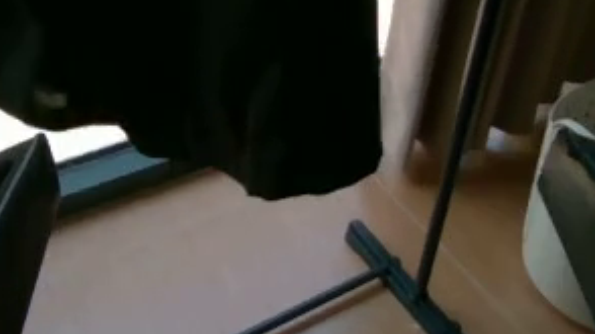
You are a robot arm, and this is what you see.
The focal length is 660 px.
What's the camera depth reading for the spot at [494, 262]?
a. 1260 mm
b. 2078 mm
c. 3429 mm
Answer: a.
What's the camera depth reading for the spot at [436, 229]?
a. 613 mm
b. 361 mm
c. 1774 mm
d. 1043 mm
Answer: d.
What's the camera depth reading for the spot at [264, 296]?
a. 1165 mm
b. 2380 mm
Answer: a.
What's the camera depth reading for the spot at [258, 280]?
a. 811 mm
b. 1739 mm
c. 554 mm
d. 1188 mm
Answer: d.
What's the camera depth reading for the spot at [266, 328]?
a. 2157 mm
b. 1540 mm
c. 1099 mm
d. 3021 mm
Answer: c.
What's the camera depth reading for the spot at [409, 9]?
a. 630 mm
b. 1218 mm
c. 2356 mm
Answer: b.
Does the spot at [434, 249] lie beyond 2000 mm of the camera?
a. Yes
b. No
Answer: b.
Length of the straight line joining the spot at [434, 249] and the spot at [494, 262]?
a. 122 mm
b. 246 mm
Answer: b.
